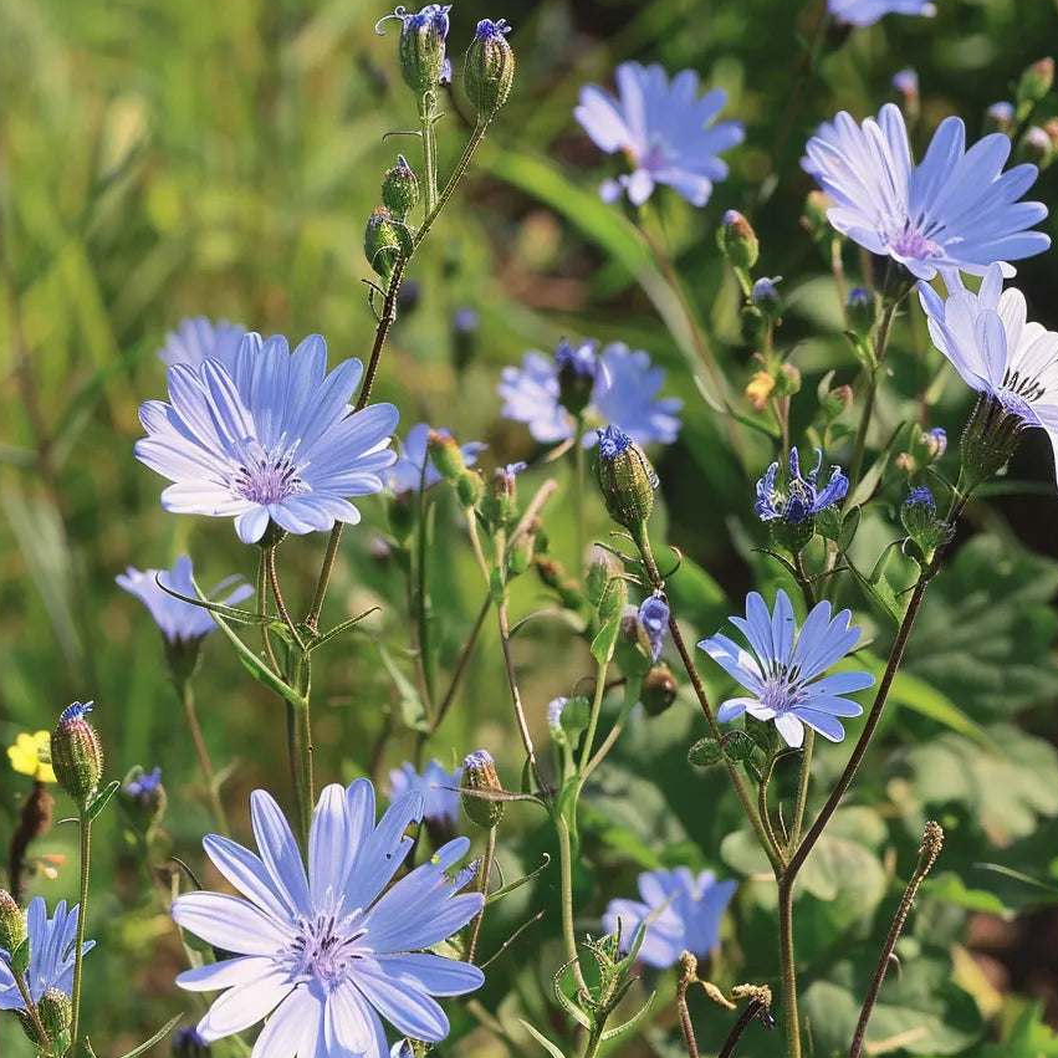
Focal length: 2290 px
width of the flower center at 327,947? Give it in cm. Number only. 1.0
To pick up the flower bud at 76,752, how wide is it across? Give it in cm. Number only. 0.6
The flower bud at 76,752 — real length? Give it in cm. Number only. 1.3
